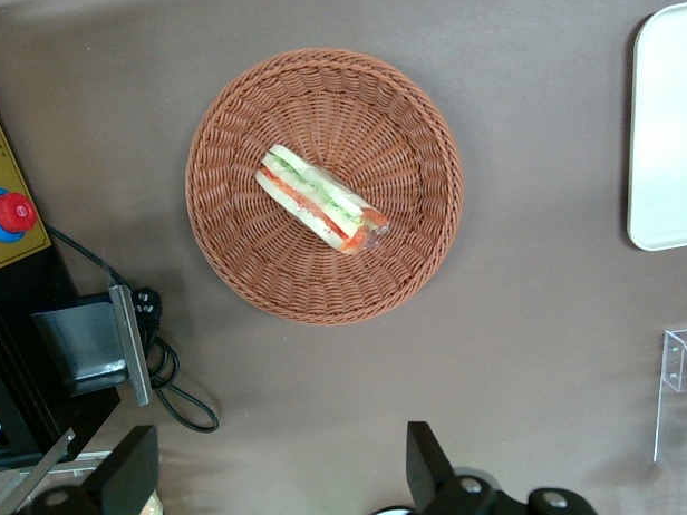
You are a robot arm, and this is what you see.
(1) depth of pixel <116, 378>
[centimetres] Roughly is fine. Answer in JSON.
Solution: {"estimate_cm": 51}
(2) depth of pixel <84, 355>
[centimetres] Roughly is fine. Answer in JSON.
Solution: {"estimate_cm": 50}
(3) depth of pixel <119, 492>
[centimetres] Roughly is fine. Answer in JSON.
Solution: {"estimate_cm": 11}
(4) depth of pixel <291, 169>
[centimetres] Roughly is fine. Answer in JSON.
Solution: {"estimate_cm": 45}
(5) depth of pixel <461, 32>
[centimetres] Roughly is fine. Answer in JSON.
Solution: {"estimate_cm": 46}
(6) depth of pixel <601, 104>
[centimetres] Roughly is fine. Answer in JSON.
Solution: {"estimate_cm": 48}
